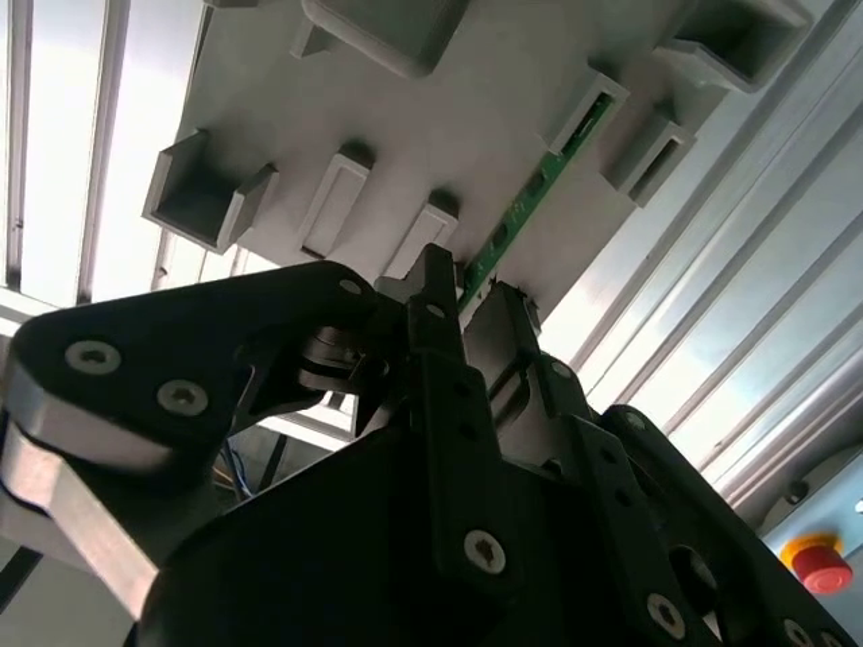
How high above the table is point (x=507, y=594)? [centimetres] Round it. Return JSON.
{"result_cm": 22}
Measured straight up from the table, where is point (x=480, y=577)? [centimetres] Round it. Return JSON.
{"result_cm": 22}
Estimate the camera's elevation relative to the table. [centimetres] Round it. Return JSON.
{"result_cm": 25}
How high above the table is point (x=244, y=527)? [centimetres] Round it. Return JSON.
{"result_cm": 21}
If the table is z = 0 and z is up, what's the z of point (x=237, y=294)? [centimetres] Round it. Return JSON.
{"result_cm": 17}
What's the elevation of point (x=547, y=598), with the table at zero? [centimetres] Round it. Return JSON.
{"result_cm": 21}
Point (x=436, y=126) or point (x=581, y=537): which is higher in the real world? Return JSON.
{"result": "point (x=581, y=537)"}
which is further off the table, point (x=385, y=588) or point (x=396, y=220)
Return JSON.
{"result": "point (x=385, y=588)"}
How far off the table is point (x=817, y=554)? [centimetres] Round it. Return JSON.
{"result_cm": 5}
